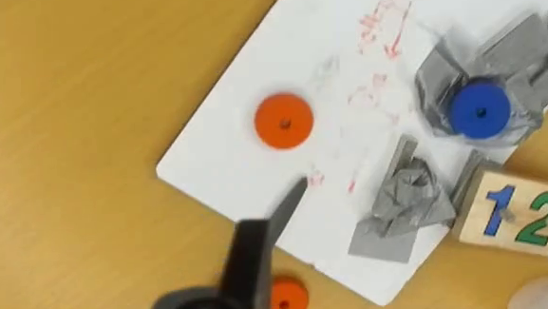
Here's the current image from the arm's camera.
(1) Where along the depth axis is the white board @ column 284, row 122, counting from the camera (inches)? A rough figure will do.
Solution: 17 inches.
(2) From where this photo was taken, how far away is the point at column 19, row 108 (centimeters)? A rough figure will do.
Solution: 43 centimeters.
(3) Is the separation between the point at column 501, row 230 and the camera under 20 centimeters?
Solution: Nope.
